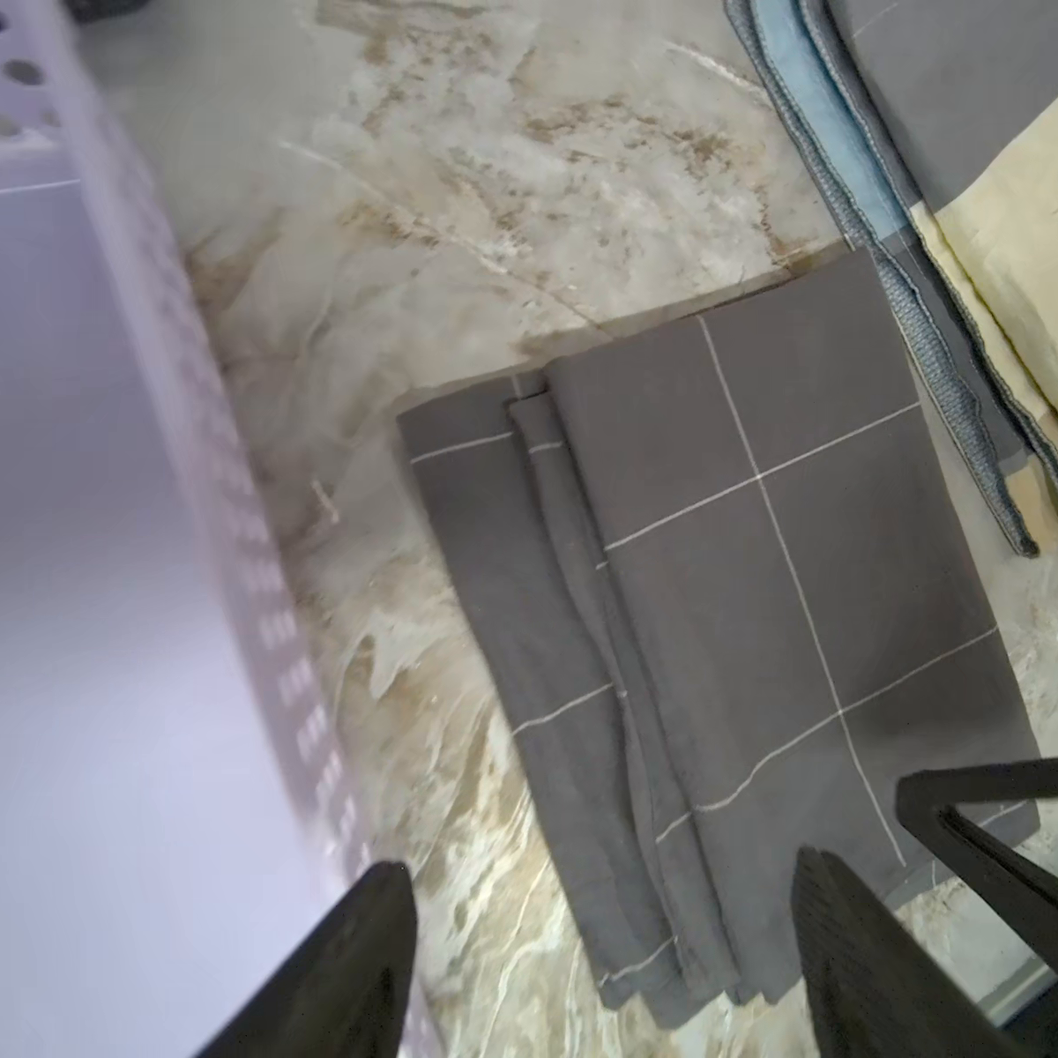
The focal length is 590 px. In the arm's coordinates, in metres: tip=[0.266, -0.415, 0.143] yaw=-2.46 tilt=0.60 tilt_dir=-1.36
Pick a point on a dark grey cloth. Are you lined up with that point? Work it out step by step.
Dark grey cloth: pixel (683, 497)
Spot straight below the gripper: (506, 703)
Gap right in the picture ~ 0.064 m
Gap up in the picture ~ 0.071 m
Picture right, in the arm's axes = (cos(yaw), sin(yaw)) = (cos(-2.46), sin(-2.46)) = (-0.777, -0.630)
Picture up, in the arm's axes = (-sin(yaw), cos(yaw)) = (0.630, -0.777)
Move = gap right * picture right + gap up * picture up = 0.064 * (-0.777, -0.630) + 0.071 * (0.630, -0.777) = (-0.005, -0.095) m
New position = tip + move = (0.266, -0.415) + (-0.005, -0.095) = (0.261, -0.510) m
Length of the move = sqrt((-0.005)**2 + (-0.095)**2) = 0.095 m
Lined up (within 0.02 m)? 0.095 >= 0.02, so no
